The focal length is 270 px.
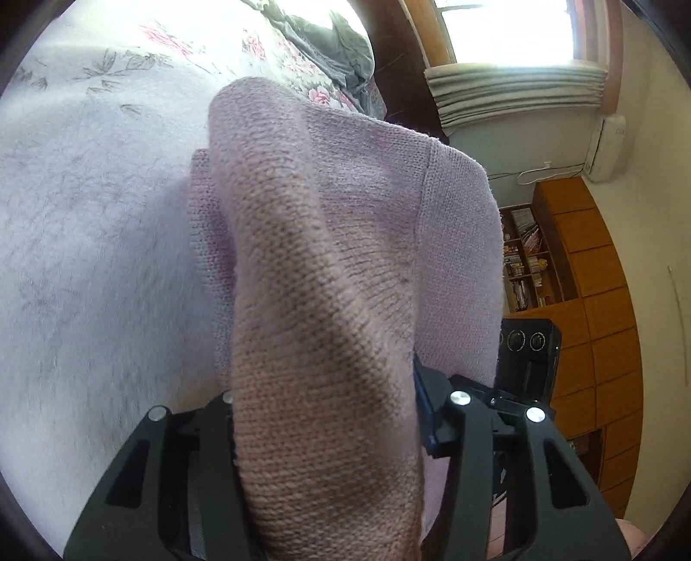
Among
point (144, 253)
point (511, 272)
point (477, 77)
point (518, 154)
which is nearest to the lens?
point (144, 253)

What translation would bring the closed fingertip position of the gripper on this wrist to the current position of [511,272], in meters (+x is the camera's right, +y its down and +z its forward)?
(1.656, -0.139, 2.188)

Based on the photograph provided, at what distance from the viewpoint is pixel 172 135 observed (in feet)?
0.279

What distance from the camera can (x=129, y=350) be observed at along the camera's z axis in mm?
60

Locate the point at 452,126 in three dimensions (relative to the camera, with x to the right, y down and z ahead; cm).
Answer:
(74.1, -110.6, 153.0)

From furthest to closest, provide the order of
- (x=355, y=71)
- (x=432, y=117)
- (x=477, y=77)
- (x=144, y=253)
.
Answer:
(x=432, y=117)
(x=477, y=77)
(x=355, y=71)
(x=144, y=253)

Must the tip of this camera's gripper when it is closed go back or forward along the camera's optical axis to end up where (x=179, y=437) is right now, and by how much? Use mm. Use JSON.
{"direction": "back", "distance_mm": 69}

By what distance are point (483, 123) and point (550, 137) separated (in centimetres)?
71.4

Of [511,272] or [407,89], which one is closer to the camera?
[407,89]

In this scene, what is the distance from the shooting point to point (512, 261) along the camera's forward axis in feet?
7.774

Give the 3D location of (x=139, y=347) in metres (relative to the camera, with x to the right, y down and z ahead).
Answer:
(-0.067, 0.021, 0.064)

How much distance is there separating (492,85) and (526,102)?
0.978 ft

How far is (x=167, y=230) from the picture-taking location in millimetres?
80

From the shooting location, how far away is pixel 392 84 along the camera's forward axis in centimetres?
126.8

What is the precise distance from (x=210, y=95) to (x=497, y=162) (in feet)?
8.164

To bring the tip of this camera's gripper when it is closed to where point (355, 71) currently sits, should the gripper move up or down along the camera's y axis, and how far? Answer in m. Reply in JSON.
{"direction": "up", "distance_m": 0.906}

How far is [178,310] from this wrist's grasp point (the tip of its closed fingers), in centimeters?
8.2

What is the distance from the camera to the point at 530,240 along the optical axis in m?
2.294

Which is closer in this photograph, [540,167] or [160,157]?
[160,157]

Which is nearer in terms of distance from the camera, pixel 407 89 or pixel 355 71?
pixel 355 71

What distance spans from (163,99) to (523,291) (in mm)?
2807

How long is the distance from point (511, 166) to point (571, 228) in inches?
32.16

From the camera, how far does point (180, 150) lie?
0.088 meters

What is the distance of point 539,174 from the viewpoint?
1.940 m

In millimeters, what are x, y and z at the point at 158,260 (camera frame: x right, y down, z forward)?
(-66, -8, 75)

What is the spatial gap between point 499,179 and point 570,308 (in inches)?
53.75

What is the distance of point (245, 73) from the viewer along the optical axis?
1.221 feet
